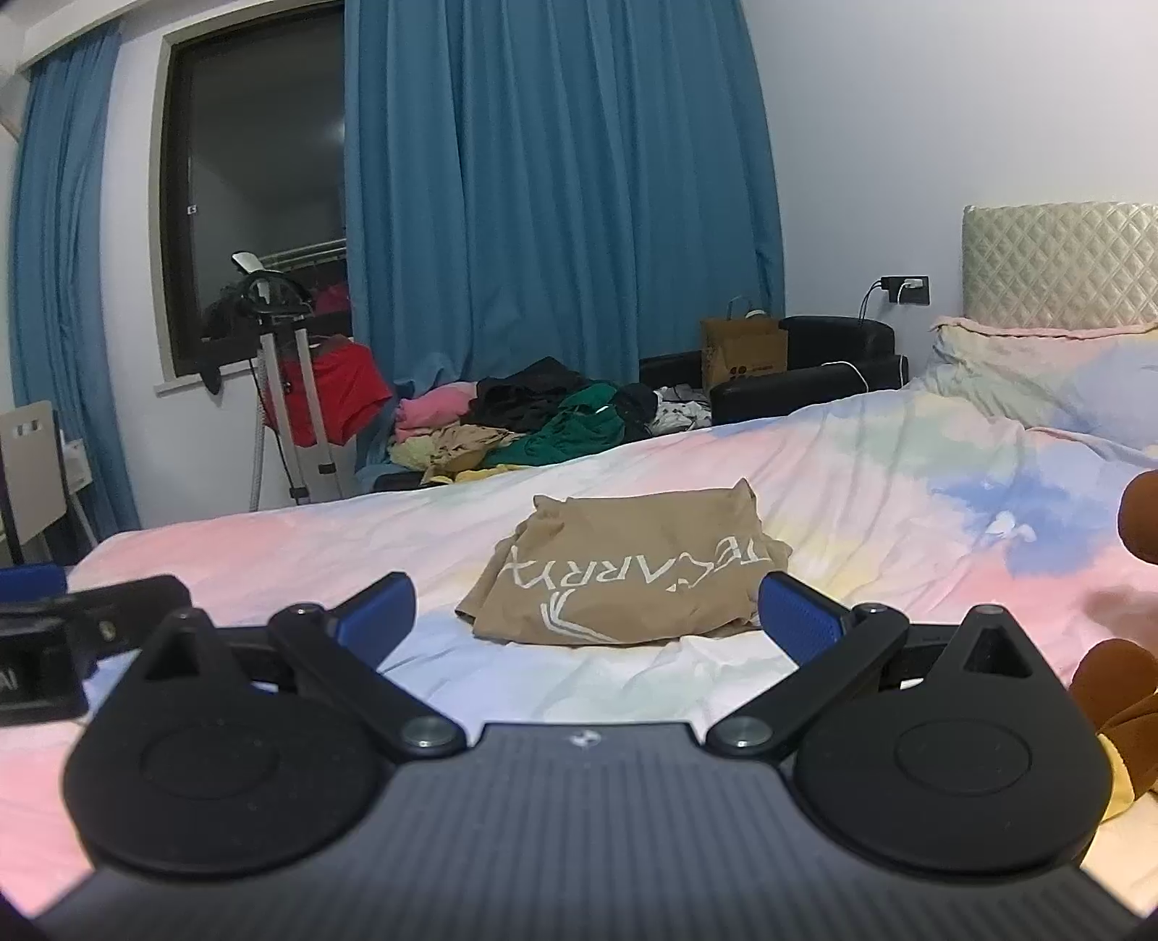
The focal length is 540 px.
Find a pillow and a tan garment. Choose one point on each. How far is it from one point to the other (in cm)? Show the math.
Pillow: at (999, 367), depth ≈ 86.8 cm
Tan garment: at (657, 567), depth ≈ 45.4 cm
Difference across the image ≈ 83.5 cm
Depth difference = 86.8 − 45.4 = 41.4 cm
Distance = √(difference across the image² + depth difference²) = √(83.5² + 41.4²) = 93.2 cm
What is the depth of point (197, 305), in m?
1.557
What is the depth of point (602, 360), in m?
1.864
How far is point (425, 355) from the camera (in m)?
1.648
